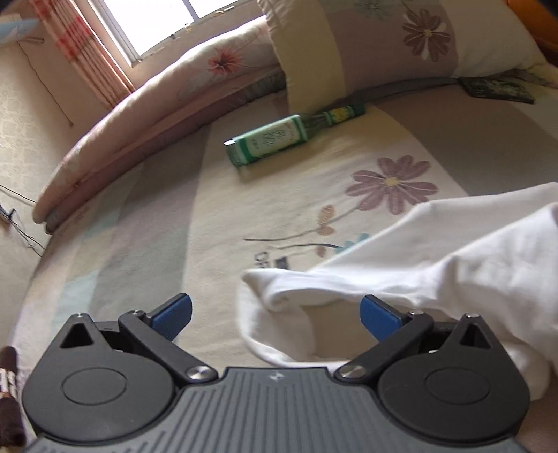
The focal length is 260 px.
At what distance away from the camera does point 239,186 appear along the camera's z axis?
0.384m

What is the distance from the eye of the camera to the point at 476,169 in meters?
0.231

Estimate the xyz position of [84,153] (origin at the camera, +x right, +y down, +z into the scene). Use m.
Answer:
(-0.617, -0.263, 0.639)

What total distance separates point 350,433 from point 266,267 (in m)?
0.232

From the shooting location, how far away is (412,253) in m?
0.181

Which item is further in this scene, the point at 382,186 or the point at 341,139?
the point at 341,139

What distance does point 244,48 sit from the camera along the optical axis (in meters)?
0.491

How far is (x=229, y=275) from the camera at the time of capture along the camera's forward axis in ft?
0.924

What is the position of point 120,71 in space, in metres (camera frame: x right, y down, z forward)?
(-1.324, -1.392, 1.583)

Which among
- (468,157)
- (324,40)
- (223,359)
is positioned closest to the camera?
(223,359)

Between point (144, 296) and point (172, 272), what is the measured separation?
2.16 inches

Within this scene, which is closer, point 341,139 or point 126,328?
point 126,328

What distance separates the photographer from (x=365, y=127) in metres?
0.361

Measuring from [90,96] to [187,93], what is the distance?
212.4 centimetres

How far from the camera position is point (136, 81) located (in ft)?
5.847

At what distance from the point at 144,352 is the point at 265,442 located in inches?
2.06

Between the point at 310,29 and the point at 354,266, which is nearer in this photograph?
the point at 354,266

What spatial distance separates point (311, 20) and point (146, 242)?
18.98 inches

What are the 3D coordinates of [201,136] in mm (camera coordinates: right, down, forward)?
(-191, -251, 611)

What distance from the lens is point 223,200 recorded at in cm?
37.7

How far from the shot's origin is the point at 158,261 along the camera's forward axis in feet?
1.146

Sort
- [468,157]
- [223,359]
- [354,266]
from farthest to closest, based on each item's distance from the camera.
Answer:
1. [468,157]
2. [223,359]
3. [354,266]

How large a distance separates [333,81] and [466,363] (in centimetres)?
44.2
